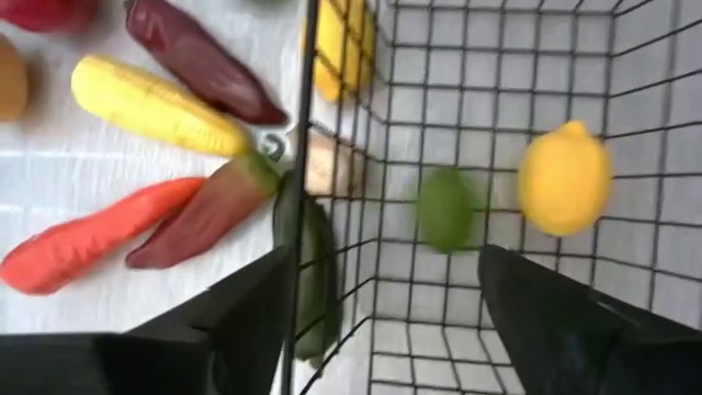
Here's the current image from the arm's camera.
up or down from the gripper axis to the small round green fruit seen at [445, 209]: down
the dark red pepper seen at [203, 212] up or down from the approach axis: down
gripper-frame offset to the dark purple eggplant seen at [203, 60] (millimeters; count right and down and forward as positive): (-112, -63, +158)
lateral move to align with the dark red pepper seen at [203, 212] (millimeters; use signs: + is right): -111
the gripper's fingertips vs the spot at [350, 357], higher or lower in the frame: higher
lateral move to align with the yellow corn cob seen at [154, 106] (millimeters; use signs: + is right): -145
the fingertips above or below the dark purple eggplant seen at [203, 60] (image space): below
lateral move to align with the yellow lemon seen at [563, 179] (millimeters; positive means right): +107
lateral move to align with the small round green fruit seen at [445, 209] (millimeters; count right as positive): +50
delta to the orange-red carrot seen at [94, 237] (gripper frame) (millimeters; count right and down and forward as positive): (-190, +51, +122)
